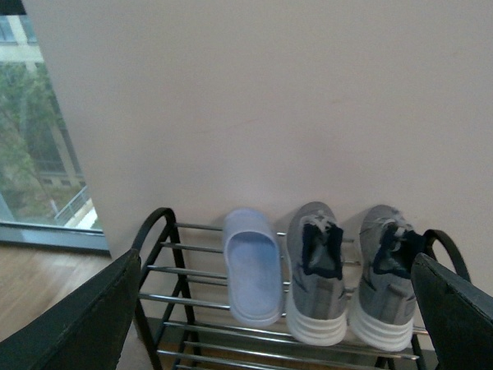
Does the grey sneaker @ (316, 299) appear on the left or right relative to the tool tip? Right
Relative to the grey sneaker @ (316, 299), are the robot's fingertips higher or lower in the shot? Higher
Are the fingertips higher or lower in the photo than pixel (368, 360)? Higher
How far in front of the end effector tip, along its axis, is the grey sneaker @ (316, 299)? 21.6 centimeters
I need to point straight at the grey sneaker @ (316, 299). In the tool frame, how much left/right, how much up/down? Right: 7.7 centimeters; down: 26.5 centimeters
